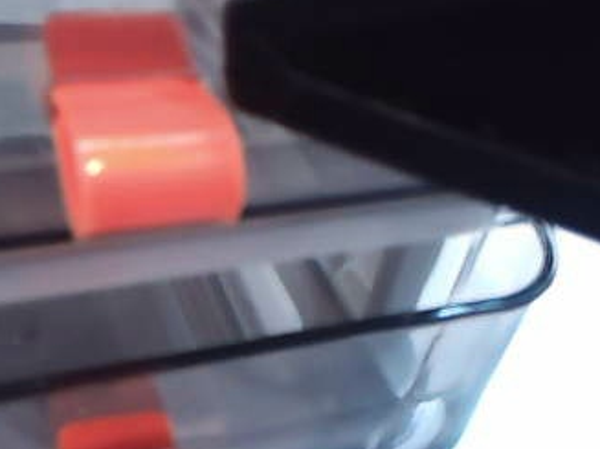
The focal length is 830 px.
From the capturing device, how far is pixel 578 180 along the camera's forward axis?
6.8 cm

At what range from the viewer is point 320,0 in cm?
7.4

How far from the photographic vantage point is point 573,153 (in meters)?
0.068

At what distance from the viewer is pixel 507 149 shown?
0.228 ft

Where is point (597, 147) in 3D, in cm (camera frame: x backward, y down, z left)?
(-6.7, -0.6, -2.3)

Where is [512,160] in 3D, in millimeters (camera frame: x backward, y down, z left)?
(-69, -5, -17)

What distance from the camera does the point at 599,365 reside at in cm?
25.7

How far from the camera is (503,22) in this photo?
0.231ft

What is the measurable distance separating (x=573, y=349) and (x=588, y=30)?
20.8cm

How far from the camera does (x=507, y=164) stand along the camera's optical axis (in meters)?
0.070

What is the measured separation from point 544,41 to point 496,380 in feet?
0.617

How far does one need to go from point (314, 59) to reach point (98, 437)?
0.060 metres

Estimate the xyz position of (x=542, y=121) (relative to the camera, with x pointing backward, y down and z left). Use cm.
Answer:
(-6.9, -0.8, -1.9)

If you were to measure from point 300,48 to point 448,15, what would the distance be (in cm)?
1.3

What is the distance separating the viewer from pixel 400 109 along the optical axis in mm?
72

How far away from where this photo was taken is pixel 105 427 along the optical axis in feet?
0.354
